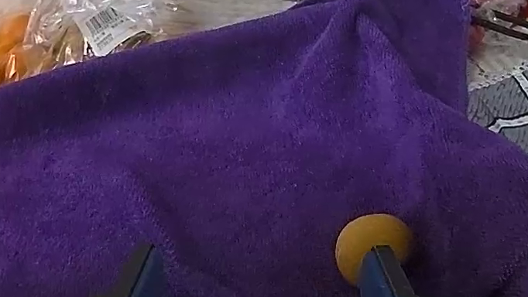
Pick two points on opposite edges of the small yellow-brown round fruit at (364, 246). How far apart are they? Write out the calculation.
True size ≈ 2.5 cm
Opposite edges: (336, 259), (408, 227)
Apparent size = √((408 - 336)² + (259 - 227)²) = 79 px
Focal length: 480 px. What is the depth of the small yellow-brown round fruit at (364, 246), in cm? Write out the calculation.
Depth = focal length · true size / apparent size = 480 · 2.5 / 79 = 15.2 cm
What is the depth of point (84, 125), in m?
0.24
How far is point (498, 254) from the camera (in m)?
0.11
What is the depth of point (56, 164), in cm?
22.4
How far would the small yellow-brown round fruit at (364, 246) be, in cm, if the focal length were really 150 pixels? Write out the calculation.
Depth = focal length · true size / apparent size = 150 · 2.5 / 79 = 4.7 cm
